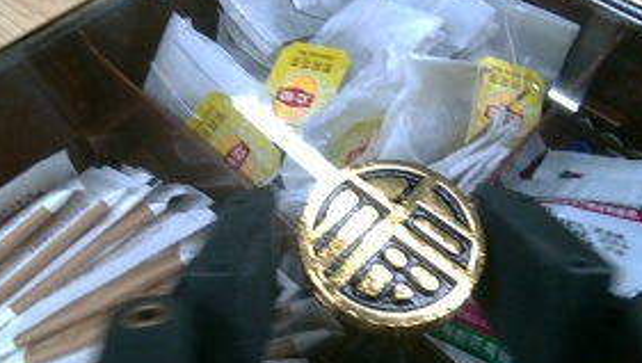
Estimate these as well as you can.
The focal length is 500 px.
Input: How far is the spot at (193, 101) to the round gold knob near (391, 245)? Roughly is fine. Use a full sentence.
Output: From the spot at (193, 101) to the round gold knob near (391, 245) it is 10 centimetres.
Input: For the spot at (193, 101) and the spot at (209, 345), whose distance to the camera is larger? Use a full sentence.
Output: Given the spot at (193, 101) and the spot at (209, 345), the farther one from the lens is the spot at (193, 101).
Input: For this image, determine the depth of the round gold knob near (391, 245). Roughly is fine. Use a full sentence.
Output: The estimated depth of the round gold knob near (391, 245) from the camera is 9 centimetres.
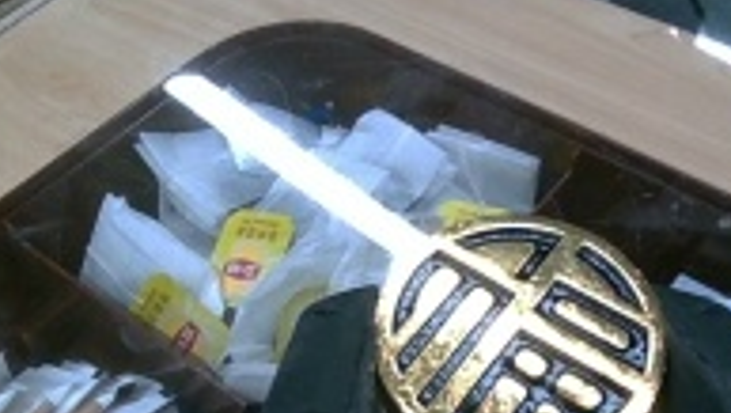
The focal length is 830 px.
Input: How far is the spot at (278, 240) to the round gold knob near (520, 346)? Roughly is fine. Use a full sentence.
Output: From the spot at (278, 240) to the round gold knob near (520, 346) it is 16 centimetres.
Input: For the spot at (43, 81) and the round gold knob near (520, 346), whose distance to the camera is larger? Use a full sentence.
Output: Given the spot at (43, 81) and the round gold knob near (520, 346), the farther one from the lens is the spot at (43, 81).
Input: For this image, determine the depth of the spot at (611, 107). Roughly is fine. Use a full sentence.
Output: The estimated depth of the spot at (611, 107) from the camera is 35 centimetres.
